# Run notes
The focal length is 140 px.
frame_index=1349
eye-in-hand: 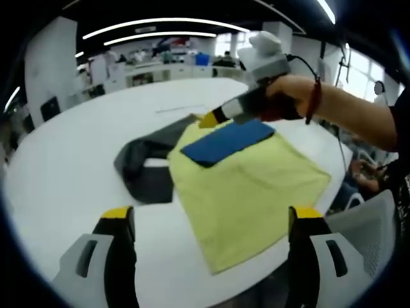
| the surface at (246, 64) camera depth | 6.2 inches |
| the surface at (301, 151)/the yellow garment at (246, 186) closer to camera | the yellow garment at (246, 186) |
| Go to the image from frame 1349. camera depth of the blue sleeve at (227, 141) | 14.1 inches |
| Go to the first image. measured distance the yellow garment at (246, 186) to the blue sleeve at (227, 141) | 5.7 inches |
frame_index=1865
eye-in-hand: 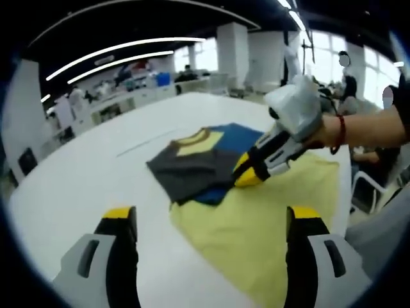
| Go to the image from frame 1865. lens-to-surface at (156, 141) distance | 16.8 inches |
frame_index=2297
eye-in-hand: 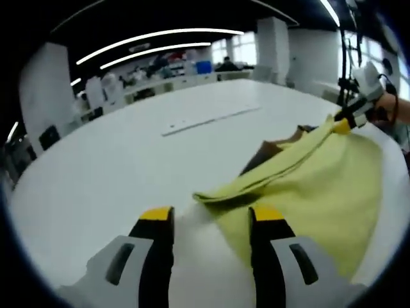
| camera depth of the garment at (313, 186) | 4.8 inches |
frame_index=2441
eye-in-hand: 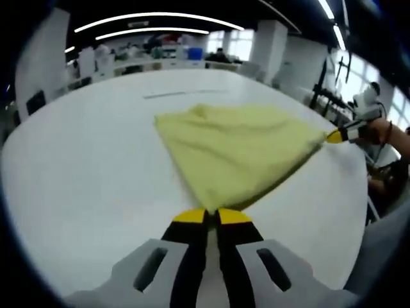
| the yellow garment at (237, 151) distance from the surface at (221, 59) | 111.5 inches |
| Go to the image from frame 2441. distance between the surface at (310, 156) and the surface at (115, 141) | 13.9 inches |
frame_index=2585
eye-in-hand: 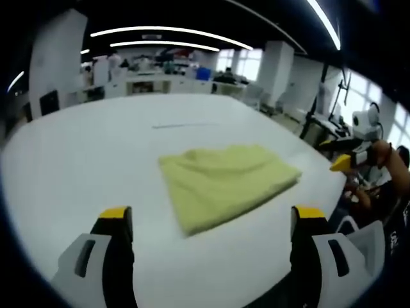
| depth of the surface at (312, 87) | 124.3 inches |
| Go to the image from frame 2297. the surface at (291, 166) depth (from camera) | 5.8 inches |
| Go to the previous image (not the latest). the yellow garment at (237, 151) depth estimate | 7.0 inches |
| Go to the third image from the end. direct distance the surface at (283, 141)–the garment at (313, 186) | 4.0 inches |
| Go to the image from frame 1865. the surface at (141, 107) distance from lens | 34.6 inches |
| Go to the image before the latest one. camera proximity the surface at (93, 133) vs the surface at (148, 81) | the surface at (93, 133) |
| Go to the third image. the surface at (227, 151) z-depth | 8.3 inches |
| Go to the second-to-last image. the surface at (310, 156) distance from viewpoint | 8.4 inches |
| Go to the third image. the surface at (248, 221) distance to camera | 4.3 inches |
